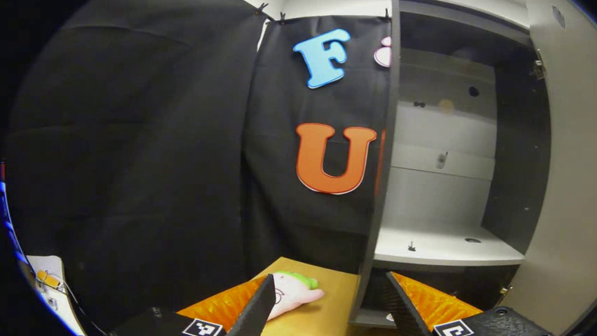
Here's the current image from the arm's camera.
[request] i need the depth for pixel (x=480, y=161)
A rough figure will do.
[reply] Approximately 48cm.
[request] Kindly provide the distance between the cabinet at (x=448, y=165) and pixel (x=500, y=299). A rough figure will do.
[reply] Approximately 44cm.
[request] Guess how far the cabinet at (x=448, y=165) is from the lens. A rough figure will do.
[reply] Approximately 52cm.
[request] How far is pixel (x=493, y=61) away from the pale shelf at (x=442, y=248)? A rough figure will do.
[reply] Approximately 64cm.
[request] At what distance from the camera does the pale shelf at (x=442, y=248) appear? A rough figure will do.
[reply] Approximately 33cm.
[request] Which object, pixel (x=493, y=61) or pixel (x=205, y=245), has more distance to the camera?
[reply] Pixel (x=205, y=245).
